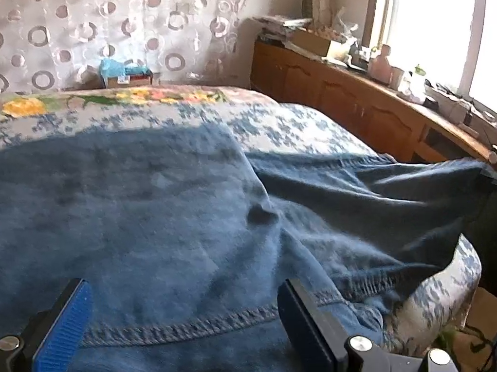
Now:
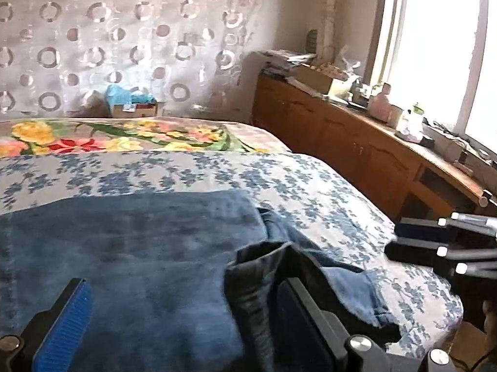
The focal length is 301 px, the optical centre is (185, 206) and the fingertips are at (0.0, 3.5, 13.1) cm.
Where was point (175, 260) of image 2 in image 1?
[141, 200]
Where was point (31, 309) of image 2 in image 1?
out of view
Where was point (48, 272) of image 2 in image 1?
out of view
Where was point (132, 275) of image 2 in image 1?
[89, 217]
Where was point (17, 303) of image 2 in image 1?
out of view
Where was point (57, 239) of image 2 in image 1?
[8, 182]
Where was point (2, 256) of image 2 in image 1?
out of view
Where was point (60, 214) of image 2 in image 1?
[11, 156]
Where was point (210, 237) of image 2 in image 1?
[182, 174]
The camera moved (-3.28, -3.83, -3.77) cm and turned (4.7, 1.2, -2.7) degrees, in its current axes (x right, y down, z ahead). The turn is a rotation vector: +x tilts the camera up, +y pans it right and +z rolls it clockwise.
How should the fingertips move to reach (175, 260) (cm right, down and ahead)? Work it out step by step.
Same point in image 1: (141, 200)
Lens distortion: small
Without the rotation = (141, 200) rotated by (-4.7, -1.2, 2.7) degrees = (134, 223)
Parallax in x = 134 − 175 = -41 px
Pixels from centre = 134 − 185 = -51 px
Depth = (focal length × move right − pixels from centre × move ahead) / parallax = (301 × (-3.28) − (-51) × (-3.77)) / (-41) = (-987.28 − 192.27) / (-41) = -1179.55 / (-41) = 28.8 cm
Right of the camera = (x − centre x) × depth / focal length = (175 − 185) × 28.8 / 301 = -1.0 cm
Down from the camera = (y − centre y) × depth / focal length = (260 − 206) × 28.8 / 301 = 5.2 cm
From the fingertips = (right, down, depth) − fingertips = (-1.0, 5.2, 28.8) − (0.0, 3.5, 13.1) = (-1.0, 1.7, 15.7) cm
Between the fingers? no
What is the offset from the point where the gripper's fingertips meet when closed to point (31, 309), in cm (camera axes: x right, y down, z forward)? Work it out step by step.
Same point in image 1: out of view, so can't triangulate
Depth ≈ 20.4 cm
Right of the camera ≈ -12.1 cm
Down from the camera ≈ 8.1 cm
From the fingertips = (right, down, depth) − fingertips = (-12.1, 8.1, 20.4) − (0.0, 3.5, 13.1) = (-12.1, 4.6, 7.3) cm
Between the fingers? no
